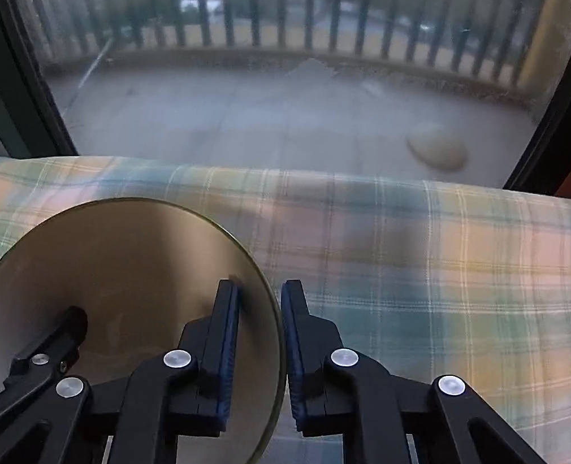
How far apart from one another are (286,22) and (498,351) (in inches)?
13.20

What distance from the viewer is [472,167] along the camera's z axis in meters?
0.43

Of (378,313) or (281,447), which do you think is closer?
(281,447)

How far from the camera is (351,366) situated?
0.259 ft

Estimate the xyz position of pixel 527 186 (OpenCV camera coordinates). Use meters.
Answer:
(0.347, -0.056, 0.408)

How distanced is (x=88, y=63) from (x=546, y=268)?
0.53m

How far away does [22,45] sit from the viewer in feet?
1.04

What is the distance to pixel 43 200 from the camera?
20.8 cm

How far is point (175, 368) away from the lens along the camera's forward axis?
0.248ft

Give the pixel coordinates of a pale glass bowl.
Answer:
[125, 269]

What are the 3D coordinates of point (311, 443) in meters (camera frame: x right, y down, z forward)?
(0.014, 0.099, 0.141)

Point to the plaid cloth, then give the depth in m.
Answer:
(487,269), 0.189 m

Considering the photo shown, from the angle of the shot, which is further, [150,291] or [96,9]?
[96,9]

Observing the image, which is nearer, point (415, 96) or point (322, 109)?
point (415, 96)

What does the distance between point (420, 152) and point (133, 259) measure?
0.39 metres

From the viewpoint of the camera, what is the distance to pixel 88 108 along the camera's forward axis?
1.407 ft

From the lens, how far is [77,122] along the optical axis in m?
0.45

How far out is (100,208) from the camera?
0.13 m

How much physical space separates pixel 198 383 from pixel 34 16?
0.48m
